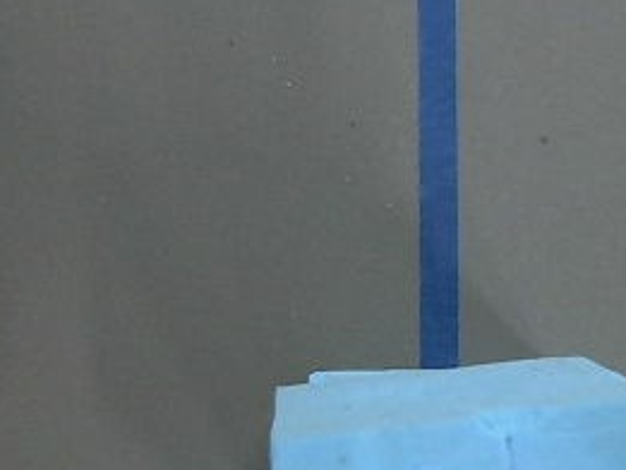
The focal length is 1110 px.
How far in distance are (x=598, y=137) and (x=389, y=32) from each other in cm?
6.0

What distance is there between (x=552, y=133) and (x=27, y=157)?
0.130 m

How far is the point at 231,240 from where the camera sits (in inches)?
11.09

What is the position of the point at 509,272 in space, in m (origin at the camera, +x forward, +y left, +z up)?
(0.281, -0.050, -0.010)

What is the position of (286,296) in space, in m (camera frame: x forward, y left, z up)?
(0.281, 0.006, -0.015)

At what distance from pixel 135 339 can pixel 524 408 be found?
13.5 cm

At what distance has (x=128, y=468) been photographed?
28.2cm

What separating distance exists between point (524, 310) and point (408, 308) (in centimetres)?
2.9

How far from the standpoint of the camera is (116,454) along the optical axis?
0.282 m

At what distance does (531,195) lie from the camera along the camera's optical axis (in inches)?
11.04

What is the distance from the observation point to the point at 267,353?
28.2 cm

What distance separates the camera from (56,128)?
282 millimetres

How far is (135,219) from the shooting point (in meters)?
0.282

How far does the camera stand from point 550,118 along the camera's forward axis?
0.280 m

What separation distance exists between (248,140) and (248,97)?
0.011 metres

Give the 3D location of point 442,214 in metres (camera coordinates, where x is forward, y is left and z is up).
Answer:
(0.281, -0.033, 0.005)

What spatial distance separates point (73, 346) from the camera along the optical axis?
0.926ft

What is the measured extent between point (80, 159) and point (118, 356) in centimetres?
4.9
